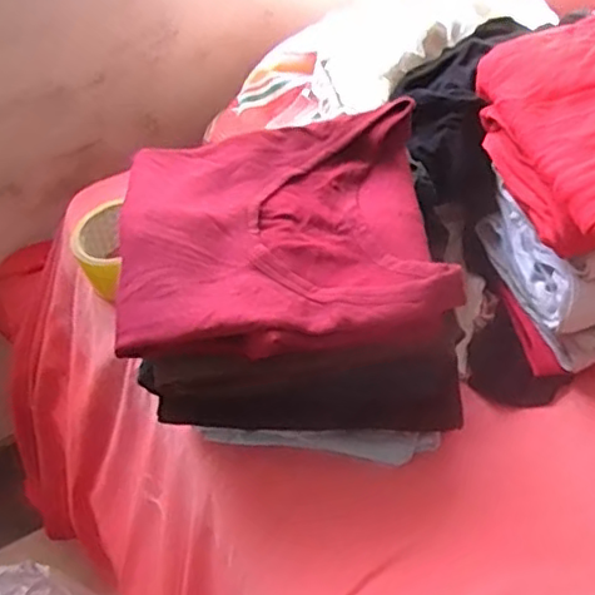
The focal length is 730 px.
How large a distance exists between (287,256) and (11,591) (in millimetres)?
453

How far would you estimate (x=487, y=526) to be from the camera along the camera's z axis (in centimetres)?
54.6

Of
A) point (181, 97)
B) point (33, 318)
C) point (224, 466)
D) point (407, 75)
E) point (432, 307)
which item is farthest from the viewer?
point (181, 97)

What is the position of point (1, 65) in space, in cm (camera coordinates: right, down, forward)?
(-34.6, -27.2, 87.9)

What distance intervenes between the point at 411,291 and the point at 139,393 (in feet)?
1.017

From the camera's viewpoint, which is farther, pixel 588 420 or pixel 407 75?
pixel 407 75

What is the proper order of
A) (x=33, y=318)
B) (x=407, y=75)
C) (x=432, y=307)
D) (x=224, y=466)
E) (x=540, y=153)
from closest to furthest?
(x=432, y=307)
(x=540, y=153)
(x=224, y=466)
(x=407, y=75)
(x=33, y=318)

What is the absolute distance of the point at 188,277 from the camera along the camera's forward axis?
0.535 metres

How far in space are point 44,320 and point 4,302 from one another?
177 millimetres

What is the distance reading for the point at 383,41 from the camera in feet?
2.474

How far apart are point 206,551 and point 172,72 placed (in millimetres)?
655

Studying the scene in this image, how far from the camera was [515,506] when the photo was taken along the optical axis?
21.92 inches

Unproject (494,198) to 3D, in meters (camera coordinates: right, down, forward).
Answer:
(0.190, -0.095, 0.699)

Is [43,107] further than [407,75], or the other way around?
[43,107]

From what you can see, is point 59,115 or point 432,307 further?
point 59,115

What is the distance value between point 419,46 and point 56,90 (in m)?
0.480

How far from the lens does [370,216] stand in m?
0.568

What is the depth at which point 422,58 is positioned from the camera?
71.3 cm

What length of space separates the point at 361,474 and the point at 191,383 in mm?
161

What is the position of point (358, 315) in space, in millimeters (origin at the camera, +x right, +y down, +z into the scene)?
(43, 12, 510)

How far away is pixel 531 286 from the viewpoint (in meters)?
0.640

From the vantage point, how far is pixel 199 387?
533 mm

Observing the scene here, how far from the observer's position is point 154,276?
1.759 feet
